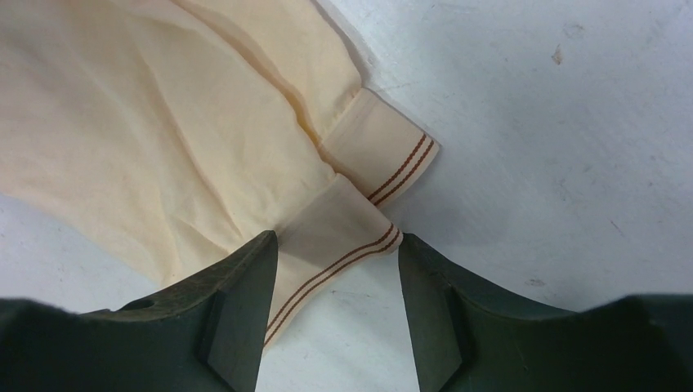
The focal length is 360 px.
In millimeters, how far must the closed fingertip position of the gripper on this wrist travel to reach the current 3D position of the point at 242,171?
50

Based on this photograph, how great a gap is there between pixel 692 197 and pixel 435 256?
0.08 m

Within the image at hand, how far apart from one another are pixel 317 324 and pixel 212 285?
0.12m

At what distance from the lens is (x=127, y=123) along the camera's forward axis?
6.54 inches

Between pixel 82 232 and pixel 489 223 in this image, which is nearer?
pixel 489 223

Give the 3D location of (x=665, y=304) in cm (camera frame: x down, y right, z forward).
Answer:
(1.0, 3.1, 3.3)

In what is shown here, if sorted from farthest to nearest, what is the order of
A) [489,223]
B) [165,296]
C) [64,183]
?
[64,183], [489,223], [165,296]

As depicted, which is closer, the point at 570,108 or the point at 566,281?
the point at 570,108

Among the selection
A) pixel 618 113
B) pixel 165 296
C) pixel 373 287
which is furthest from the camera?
pixel 373 287

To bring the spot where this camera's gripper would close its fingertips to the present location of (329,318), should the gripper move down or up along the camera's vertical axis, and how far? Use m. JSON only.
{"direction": "down", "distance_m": 0.047}

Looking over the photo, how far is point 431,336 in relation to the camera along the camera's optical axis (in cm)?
9.5

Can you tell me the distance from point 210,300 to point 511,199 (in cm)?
10.7

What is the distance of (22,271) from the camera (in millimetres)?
274

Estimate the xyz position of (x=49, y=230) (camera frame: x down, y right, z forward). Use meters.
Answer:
(0.024, -0.198, 0.235)

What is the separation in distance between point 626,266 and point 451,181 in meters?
0.07

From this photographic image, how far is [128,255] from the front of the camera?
0.693 ft

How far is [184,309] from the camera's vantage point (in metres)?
0.07

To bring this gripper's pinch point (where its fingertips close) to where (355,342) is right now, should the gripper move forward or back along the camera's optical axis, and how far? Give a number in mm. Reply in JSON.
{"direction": "forward", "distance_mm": 43}

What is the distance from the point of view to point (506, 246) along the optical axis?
0.455ft

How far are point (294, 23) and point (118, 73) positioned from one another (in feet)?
0.29

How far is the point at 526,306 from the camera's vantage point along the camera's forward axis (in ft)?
0.23

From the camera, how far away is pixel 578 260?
13.2 centimetres

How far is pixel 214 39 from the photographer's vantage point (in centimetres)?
13.3

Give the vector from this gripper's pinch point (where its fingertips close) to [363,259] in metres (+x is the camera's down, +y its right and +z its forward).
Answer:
(0.010, 0.011, 0.006)

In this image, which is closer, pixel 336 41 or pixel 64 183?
pixel 336 41

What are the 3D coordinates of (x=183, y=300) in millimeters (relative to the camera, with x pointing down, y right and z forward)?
(22, -34, 75)

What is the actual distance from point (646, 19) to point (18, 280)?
16.10 inches
